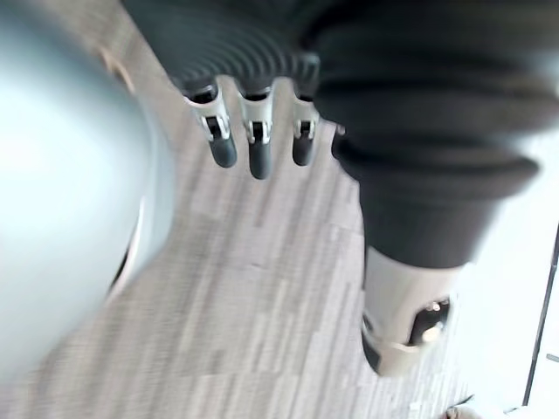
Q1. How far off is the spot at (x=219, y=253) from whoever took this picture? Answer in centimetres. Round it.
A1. About 64 centimetres.

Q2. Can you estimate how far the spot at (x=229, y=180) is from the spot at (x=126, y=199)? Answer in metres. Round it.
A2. About 0.51 metres.

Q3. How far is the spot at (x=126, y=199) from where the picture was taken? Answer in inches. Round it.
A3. About 5 inches.

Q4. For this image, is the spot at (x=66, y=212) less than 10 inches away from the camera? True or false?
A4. True.

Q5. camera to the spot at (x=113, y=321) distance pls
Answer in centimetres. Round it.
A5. About 52 centimetres.

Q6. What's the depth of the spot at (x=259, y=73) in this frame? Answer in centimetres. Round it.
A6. About 7 centimetres.

